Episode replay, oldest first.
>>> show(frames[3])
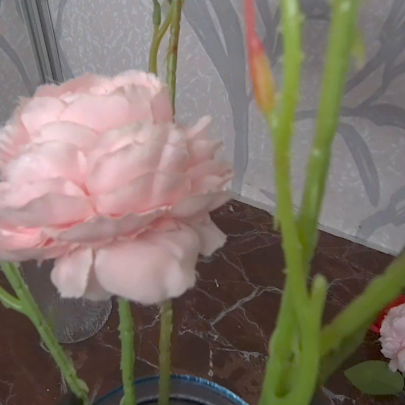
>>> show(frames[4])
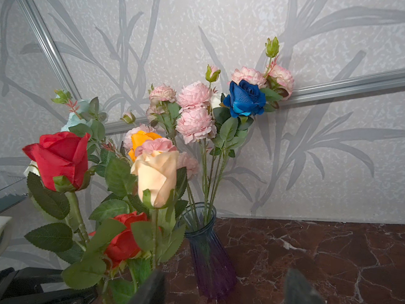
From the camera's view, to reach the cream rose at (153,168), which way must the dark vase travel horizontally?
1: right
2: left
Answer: 2
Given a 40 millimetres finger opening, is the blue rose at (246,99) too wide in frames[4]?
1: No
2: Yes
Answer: 2
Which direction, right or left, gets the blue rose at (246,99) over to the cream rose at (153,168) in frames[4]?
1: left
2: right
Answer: 1
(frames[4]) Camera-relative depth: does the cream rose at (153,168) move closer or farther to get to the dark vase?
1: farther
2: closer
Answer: 1
